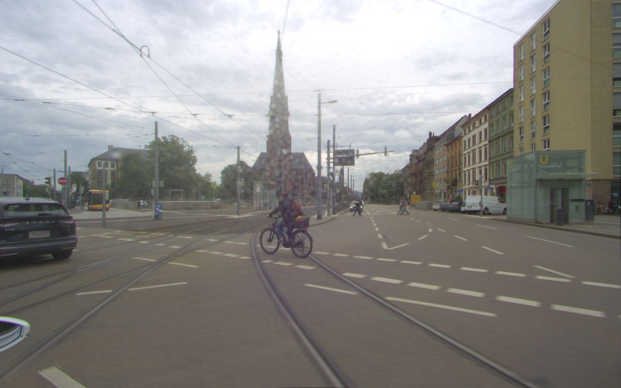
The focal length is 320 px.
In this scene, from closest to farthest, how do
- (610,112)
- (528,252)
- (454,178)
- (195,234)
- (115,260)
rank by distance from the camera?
(115,260)
(528,252)
(195,234)
(610,112)
(454,178)

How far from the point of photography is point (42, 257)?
8.53 m

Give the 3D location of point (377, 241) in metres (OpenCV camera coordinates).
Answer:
(2.46, 1.46, 11.63)

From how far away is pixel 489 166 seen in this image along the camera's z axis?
54505mm

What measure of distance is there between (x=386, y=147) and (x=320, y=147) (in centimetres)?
905

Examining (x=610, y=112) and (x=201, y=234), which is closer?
(x=201, y=234)

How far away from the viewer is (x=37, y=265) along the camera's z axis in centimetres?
729

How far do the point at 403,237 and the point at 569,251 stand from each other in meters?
5.18

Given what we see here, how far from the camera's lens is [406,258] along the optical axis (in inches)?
321

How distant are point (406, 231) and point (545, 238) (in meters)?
5.40

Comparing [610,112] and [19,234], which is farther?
[610,112]

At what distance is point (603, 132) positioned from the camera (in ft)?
98.2

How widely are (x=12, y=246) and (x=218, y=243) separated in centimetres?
544

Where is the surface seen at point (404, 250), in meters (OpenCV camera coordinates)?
(2.79, 1.45, 9.48)

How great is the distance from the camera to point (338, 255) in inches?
344

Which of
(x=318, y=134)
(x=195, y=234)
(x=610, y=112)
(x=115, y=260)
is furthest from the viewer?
(x=610, y=112)

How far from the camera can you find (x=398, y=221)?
21036 millimetres

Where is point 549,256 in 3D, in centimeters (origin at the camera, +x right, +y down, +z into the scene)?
(628, 143, 836)

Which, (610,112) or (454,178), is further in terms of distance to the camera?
(454,178)

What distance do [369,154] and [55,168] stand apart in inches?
971

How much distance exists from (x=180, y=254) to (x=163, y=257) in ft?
1.49

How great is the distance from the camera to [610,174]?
2983 centimetres

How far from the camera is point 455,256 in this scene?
8.43 meters
